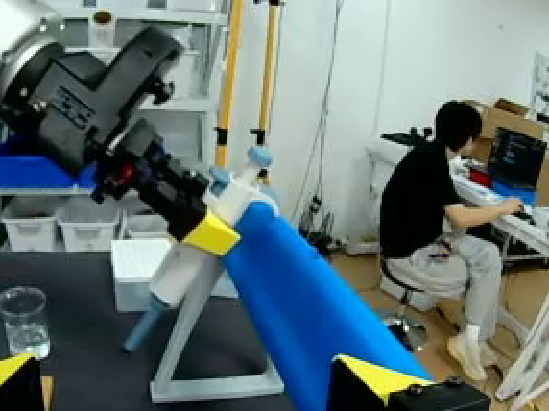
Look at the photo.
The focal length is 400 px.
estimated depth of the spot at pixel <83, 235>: 181.6 cm
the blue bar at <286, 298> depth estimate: 24.7 cm
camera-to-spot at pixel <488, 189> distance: 181.0 cm
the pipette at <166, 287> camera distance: 31.4 cm
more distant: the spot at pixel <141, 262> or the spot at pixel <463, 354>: the spot at pixel <463, 354>
